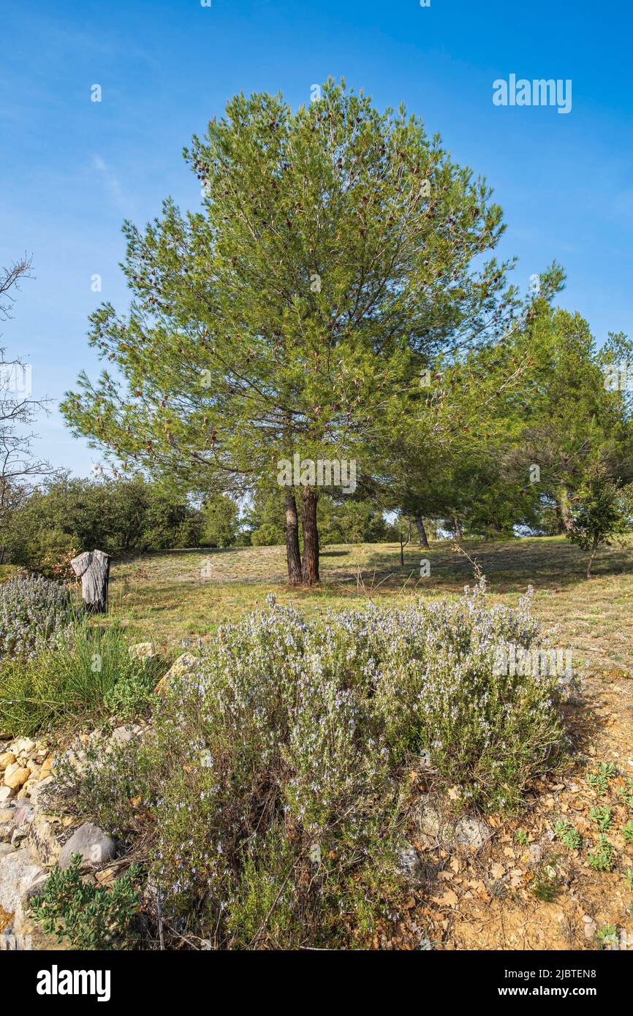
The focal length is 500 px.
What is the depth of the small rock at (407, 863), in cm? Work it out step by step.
Edges: (406, 844), (411, 877)
Actual size ≈ 17.9 cm
Size in pixels = sqrt((411 - 406)^2 + (877 - 844)^2) = 33 px
Distance = focal length * actual size / size in pixels = 500 * 17.9 / 33 = 271.2 cm
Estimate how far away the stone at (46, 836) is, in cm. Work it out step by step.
Edges: (32, 816), (55, 865)
Actual size ≈ 32.3 cm
Size in pixels = sqrt((55 - 32)^2 + (865 - 816)^2) = 54 px
Distance = focal length * actual size / size in pixels = 500 * 32.3 / 54 = 299.1 cm
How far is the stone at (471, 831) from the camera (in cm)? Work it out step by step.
Edges: (454, 833), (492, 833)
Actual size ≈ 21.9 cm
Size in pixels = 492 - 454 = 38 px
Distance = focal length * actual size / size in pixels = 500 * 21.9 / 38 = 288.2 cm
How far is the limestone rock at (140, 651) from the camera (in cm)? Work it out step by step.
Edges: (129, 652), (155, 650)
Actual size ≈ 28.1 cm
Size in pixels = sqrt((155 - 129)^2 + (652 - 650)^2) = 26 px
Distance = focal length * actual size / size in pixels = 500 * 28.1 / 26 = 540.4 cm
